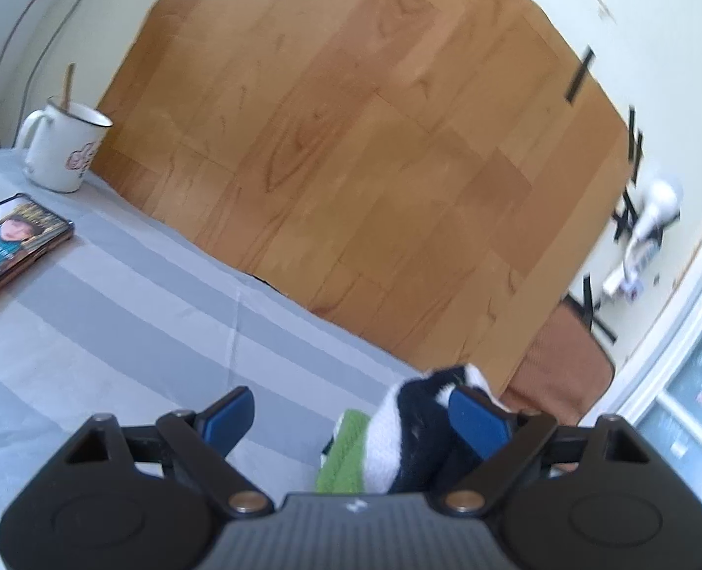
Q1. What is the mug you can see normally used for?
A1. Holding drinks

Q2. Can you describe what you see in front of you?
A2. I see my gripper in front of a striped cloth-covered surface with a mug, a phone-like item and a bundled knit fabric, beside a large wood-grain surface.

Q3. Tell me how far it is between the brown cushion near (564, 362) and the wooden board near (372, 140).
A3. 53.0 cm

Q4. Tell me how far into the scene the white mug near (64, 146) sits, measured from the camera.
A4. 26.7 cm

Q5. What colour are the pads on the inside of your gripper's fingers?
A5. Blue

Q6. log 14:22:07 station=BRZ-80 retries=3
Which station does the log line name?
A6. BRZ-80

